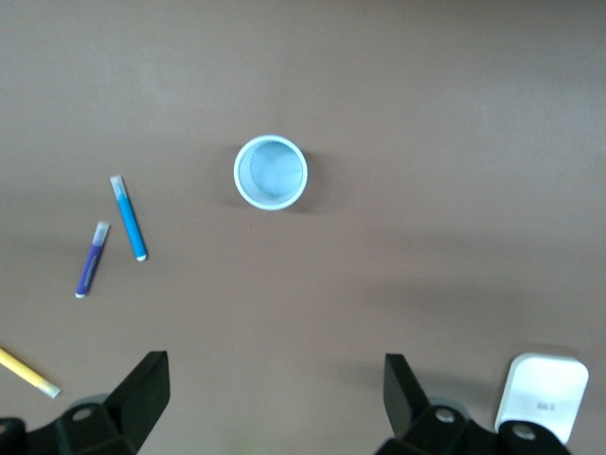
Query: What is the distance between the camera and the small white block at column 542, row 396, in cm? A rough figure will do.
Result: Estimated at 60 cm.
Query: Could you estimate how far the point at column 450, row 59 is from the camera, in cm? A rough figure will do.
Result: I'd say 51 cm.
Query: I'd like the distance from the camera to the point at column 222, row 281. (in cm) A rough figure will do.
Result: Roughly 59 cm.
Query: Report the depth value at the point at column 507, row 326. (in cm) A rough figure will do.
Result: The point at column 507, row 326 sits about 59 cm away.
